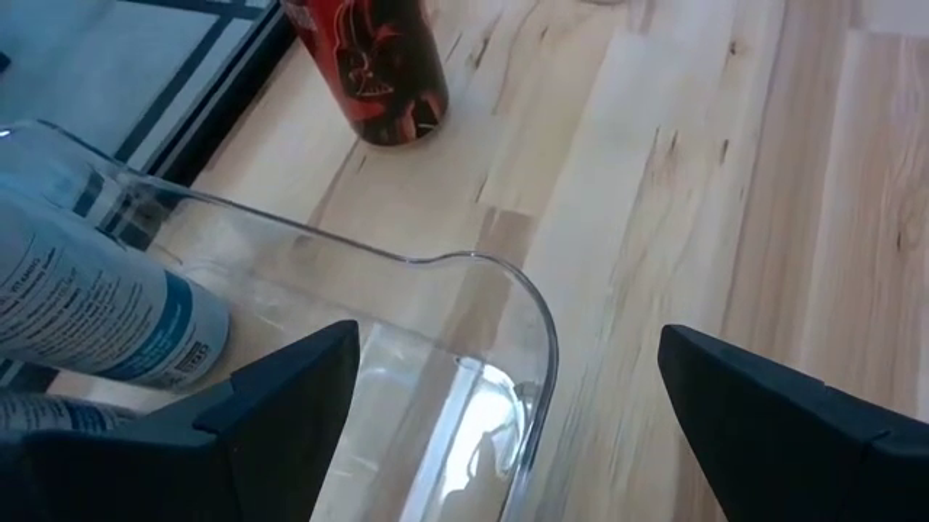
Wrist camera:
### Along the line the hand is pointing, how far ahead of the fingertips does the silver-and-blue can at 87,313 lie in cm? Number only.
5.8

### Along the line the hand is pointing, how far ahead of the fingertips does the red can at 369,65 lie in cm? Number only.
15.5

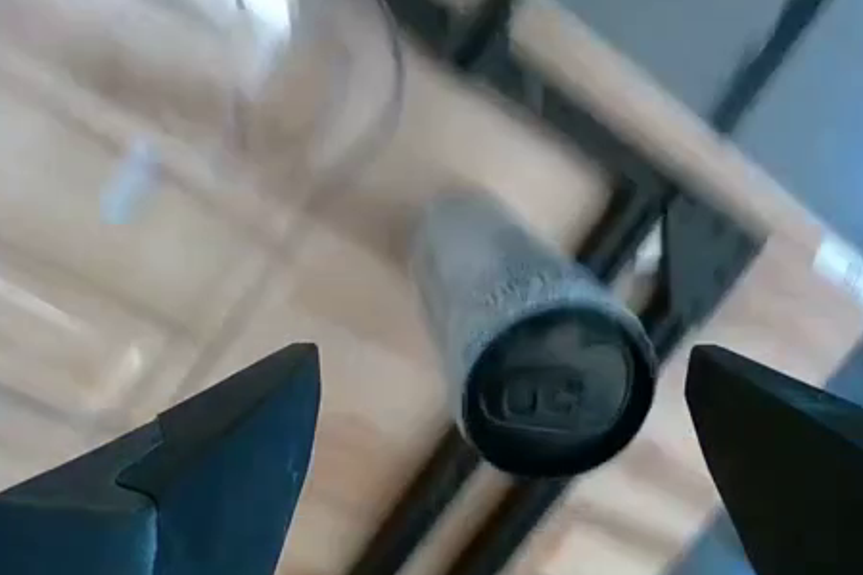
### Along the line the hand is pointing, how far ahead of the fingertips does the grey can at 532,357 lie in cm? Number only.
4.7

